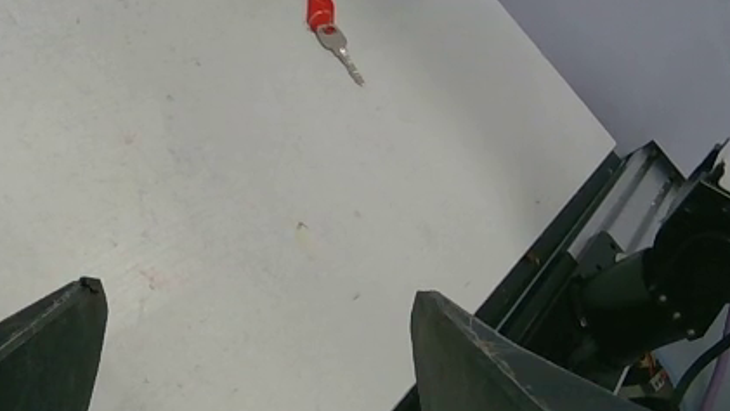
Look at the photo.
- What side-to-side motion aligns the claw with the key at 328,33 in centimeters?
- right by 3.6 cm
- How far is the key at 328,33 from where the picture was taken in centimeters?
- about 48.6 cm
